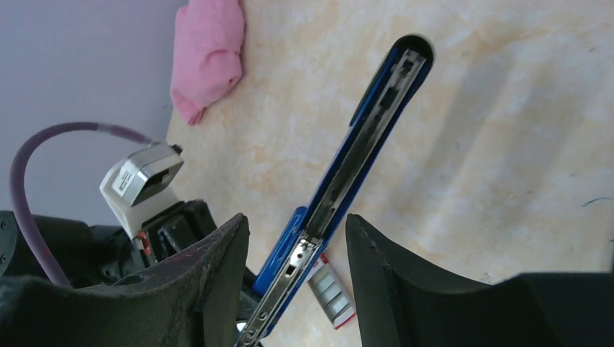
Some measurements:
I'd like the distance from the camera to the point at column 484, row 120.
About 26.7 centimetres.
I'd like the distance from the camera to the point at column 326, row 203.
About 19.6 centimetres.
I'd like the distance from the camera to the point at column 57, row 330.
About 3.6 centimetres.
I'd like the distance from the camera to the point at column 253, row 307.
About 25.7 centimetres.
I'd like the distance from the camera to the point at column 450, row 39.
About 28.9 centimetres.
I'd like the distance from the camera to the point at column 146, row 173.
About 22.3 centimetres.
